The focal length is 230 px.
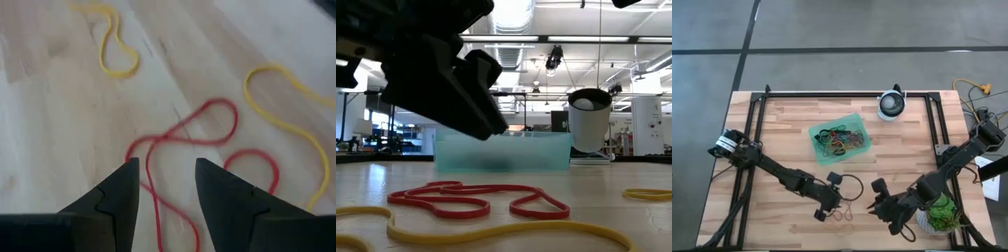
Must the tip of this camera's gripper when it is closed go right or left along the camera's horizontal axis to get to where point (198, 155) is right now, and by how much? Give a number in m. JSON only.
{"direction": "right", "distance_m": 0.021}

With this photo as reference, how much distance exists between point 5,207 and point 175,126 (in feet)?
0.434

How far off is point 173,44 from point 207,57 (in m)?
0.033

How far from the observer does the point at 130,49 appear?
0.199 metres

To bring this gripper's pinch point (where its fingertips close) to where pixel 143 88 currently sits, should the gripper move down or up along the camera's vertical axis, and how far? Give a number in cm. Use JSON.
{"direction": "up", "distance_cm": 5.1}

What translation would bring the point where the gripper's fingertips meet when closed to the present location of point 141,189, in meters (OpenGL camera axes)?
(-0.018, -0.022, -0.038)

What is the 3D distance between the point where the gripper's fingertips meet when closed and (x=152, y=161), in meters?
0.048

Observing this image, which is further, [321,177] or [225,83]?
[225,83]

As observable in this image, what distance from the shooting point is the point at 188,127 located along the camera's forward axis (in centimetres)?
16.5

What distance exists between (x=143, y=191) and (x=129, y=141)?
0.122 ft

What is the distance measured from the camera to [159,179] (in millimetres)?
150

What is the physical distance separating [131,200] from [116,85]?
0.410 ft

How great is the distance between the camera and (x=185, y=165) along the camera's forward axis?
15.4 cm

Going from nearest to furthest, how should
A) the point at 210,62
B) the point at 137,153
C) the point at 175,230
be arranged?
the point at 175,230 → the point at 137,153 → the point at 210,62

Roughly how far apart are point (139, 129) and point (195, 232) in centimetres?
7.8

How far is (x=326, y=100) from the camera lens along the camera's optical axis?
16.8 cm

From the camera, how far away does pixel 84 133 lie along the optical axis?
0.167 metres

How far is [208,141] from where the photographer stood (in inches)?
6.29

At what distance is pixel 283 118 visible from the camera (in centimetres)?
16.4

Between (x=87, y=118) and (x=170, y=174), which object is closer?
(x=170, y=174)

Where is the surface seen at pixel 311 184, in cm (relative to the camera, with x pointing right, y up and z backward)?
(8.7, -3.6, -14.5)

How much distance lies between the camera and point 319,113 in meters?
0.164

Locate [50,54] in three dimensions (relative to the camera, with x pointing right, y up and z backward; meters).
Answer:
(-0.111, 0.067, -0.203)

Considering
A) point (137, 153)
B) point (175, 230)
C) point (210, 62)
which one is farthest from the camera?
point (210, 62)

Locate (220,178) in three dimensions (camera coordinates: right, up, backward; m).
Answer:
(0.019, -0.019, -0.083)

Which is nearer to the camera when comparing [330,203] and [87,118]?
[330,203]
